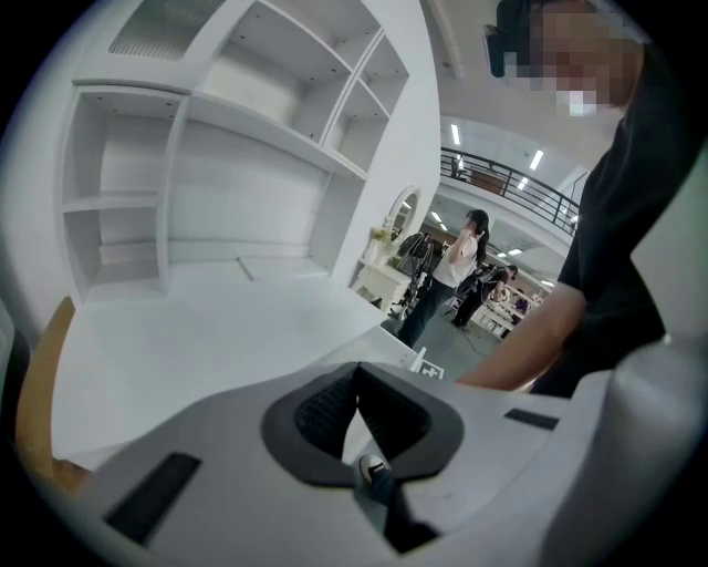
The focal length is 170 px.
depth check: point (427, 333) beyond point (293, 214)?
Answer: yes
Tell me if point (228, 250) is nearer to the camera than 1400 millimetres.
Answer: yes
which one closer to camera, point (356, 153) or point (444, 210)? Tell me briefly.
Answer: Closer: point (356, 153)
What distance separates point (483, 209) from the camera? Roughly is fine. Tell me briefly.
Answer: Looks like 3148 millimetres.
